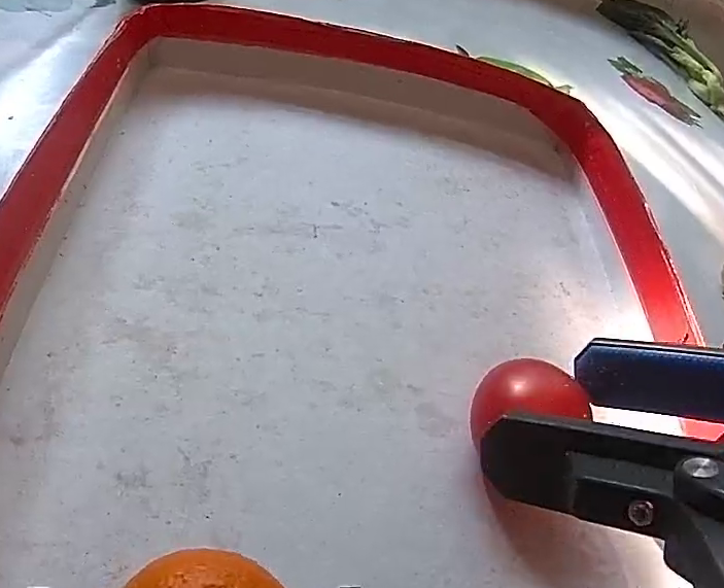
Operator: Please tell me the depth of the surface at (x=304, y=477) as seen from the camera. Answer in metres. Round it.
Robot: ~0.14 metres
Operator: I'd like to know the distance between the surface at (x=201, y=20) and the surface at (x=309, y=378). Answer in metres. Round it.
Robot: ~0.18 metres
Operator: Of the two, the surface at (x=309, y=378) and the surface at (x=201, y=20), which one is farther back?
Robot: the surface at (x=201, y=20)
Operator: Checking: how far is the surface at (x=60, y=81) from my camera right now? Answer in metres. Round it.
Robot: ~0.25 metres
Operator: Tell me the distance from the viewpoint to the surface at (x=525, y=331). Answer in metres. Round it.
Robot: ~0.20 metres
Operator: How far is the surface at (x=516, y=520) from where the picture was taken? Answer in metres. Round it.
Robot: ~0.15 metres
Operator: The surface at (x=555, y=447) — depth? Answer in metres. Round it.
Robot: ~0.13 metres
